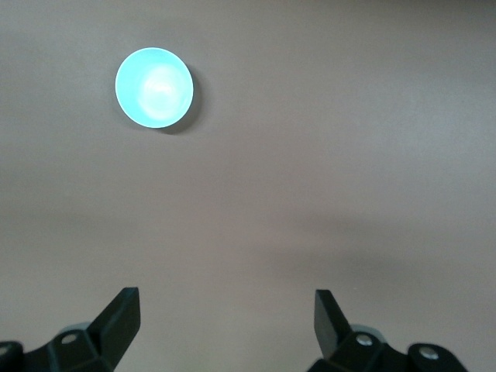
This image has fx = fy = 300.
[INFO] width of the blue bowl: 11.8 cm
